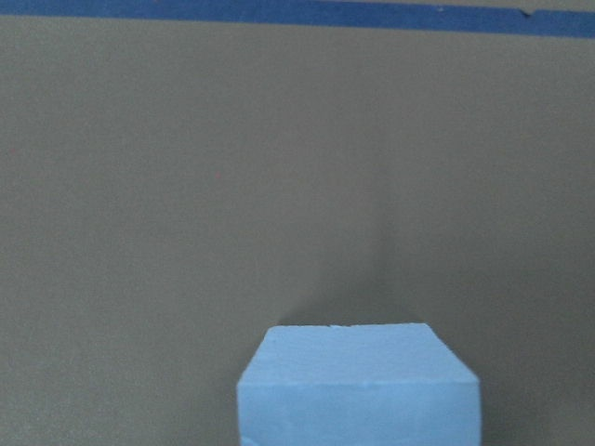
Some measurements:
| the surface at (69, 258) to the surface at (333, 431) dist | 133 mm |
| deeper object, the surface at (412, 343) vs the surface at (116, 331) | The surface at (116, 331) |
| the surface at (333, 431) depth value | 105 mm |
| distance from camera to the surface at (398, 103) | 168 mm |
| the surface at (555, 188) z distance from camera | 163 mm |
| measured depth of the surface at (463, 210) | 166 mm |
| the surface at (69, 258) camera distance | 179 mm |
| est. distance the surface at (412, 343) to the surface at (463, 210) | 58 mm |
